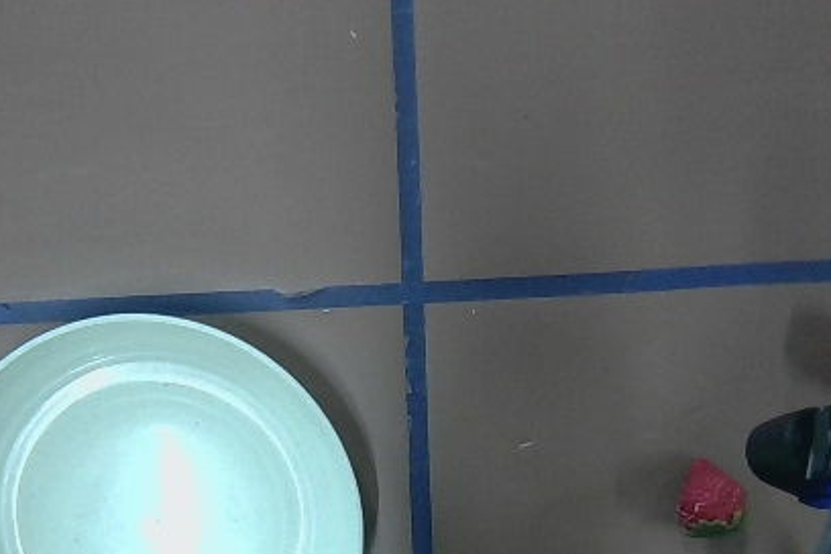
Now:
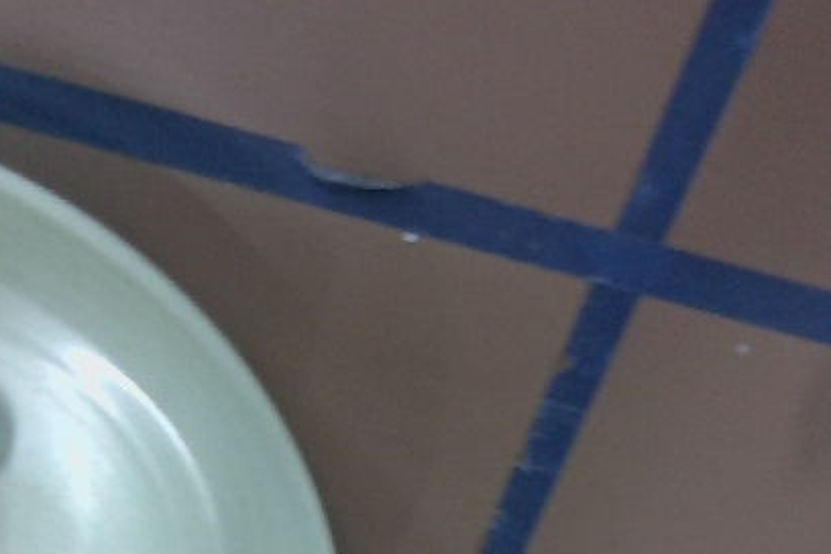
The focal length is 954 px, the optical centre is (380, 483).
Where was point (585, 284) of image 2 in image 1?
[400, 306]
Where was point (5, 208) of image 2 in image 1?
[175, 339]
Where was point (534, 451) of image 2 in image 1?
[411, 383]
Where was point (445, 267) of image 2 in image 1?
[344, 318]
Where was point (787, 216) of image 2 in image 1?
[465, 255]
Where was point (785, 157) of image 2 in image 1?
[453, 234]
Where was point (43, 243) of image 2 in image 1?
[190, 350]
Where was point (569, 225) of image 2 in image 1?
[385, 285]
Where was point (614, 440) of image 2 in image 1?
[441, 368]
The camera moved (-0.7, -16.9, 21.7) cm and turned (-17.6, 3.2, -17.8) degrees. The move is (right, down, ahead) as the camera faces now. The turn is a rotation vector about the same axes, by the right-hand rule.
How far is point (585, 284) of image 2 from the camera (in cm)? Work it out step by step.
In image 1: (400, 306)
Lens distortion: small
With the camera's turn undone = (400, 306) rotated by (17.6, -3.2, 17.8) degrees = (454, -13)
Parallax in y = -13 - 284 = -297 px
Pixels from centre = -13 - 483 = -496 px
Depth = (focal length * move down - pixels from centre * move ahead) / parallax = (954 * (-16.9) - (-496) * 21.7) / (-297) = (-16122.6 - (-10763.2)) / (-297) = -5359.4 / (-297) = 18.0 cm
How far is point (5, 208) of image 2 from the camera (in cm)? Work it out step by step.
In image 1: (175, 339)
Lens distortion: small
With the camera's turn undone = (175, 339) rotated by (17.6, -3.2, 17.8) degrees = (203, -61)
Parallax in y = -61 - 208 = -269 px
Pixels from centre = -61 - 483 = -544 px
Depth = (focal length * move down - pixels from centre * move ahead) / parallax = (954 * (-16.9) - (-544) * 21.7) / (-269) = (-16122.6 - (-11804.8)) / (-269) = -4317.8 / (-269) = 16.1 cm
